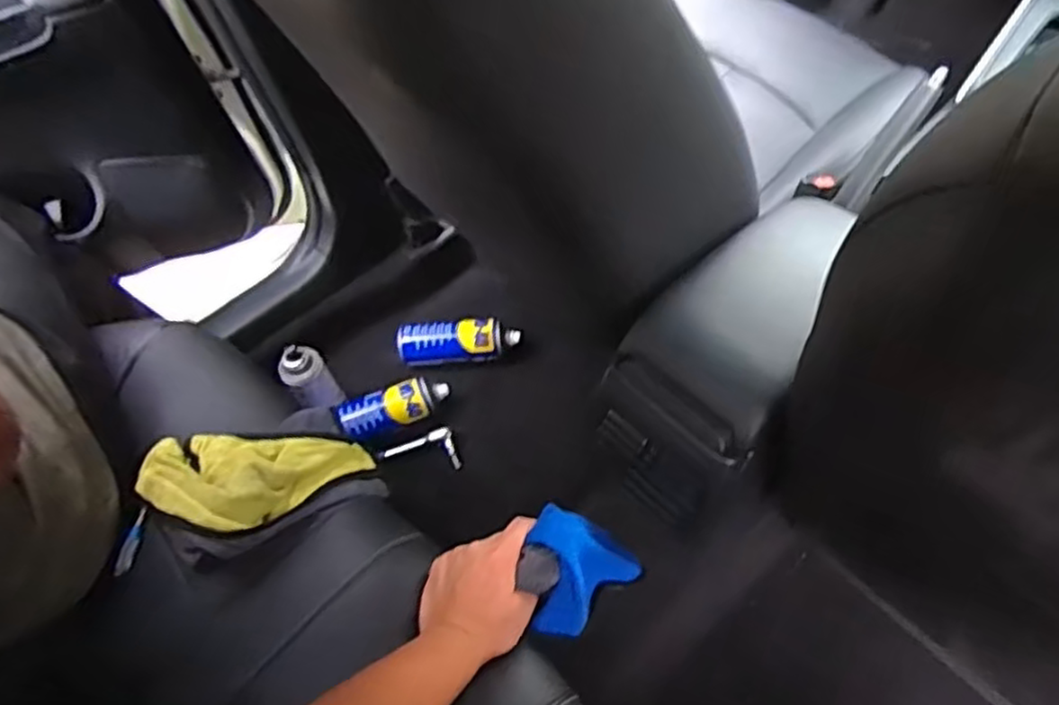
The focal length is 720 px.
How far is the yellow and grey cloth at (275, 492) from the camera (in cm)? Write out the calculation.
Edge pixels: (163, 530), (364, 447)
Physical size parallel to the image plane: about 21.0 cm
Size in pixels = sqrt((364 - 163)^2 + (530 - 447)^2) = 217 px
Distance from the camera = focal length * physical size / size in pixels = 720 * 21.0 / 217 = 69.7 cm
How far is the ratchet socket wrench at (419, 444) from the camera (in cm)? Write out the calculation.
Edge pixels: (377, 455), (463, 465)
Physical size parallel to the image plane: about 13.2 cm
Size in pixels = sqrt((463 - 377)^2 + (465 - 455)^2) = 87 px
Distance from the camera = focal length * physical size / size in pixels = 720 * 13.2 / 87 = 109.2 cm
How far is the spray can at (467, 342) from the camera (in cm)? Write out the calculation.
Edge pixels: (395, 347), (522, 336)
Physical size parallel to the image plane: about 20.3 cm
Size in pixels = sqrt((522 - 395)^2 + (347 - 336)^2) = 127 px
Distance from the camera = focal length * physical size / size in pixels = 720 * 20.3 / 127 = 115.1 cm
